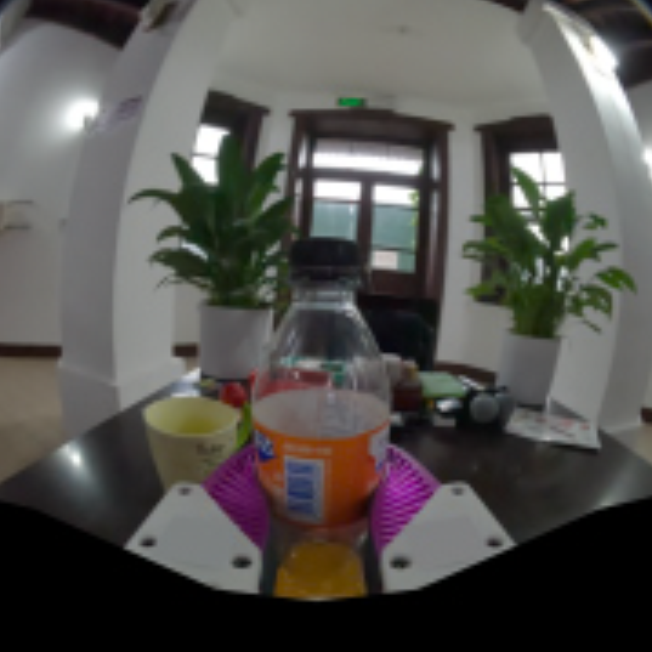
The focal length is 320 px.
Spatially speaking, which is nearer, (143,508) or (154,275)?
(143,508)

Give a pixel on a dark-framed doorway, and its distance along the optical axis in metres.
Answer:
[373, 205], 3.560 metres

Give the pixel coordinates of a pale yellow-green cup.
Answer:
(194, 435)

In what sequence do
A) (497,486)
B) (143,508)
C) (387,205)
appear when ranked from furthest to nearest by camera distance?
(387,205), (497,486), (143,508)

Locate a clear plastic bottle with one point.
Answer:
(322, 417)

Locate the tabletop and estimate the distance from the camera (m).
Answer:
[74, 460], 0.260 m

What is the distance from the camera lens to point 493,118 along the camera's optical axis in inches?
105.68

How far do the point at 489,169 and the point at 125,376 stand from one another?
3.743 meters

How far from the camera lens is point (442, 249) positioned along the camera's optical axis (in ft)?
10.409

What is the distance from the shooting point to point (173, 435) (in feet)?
0.768

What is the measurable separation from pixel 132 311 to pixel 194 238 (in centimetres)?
78.8

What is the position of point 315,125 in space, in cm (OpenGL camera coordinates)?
(-12.1, 240.3, -328.4)

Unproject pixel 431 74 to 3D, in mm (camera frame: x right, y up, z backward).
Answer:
(1126, 2588, -2374)

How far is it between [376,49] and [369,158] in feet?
4.914

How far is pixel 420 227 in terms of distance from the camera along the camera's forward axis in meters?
3.513

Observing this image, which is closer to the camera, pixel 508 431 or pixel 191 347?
pixel 508 431

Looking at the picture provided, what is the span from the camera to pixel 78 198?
1.014 metres

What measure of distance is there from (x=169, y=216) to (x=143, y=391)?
83.5 cm

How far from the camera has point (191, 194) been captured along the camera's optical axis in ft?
1.568

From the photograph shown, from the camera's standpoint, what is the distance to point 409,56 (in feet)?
7.001

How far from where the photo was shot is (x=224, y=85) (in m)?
2.776
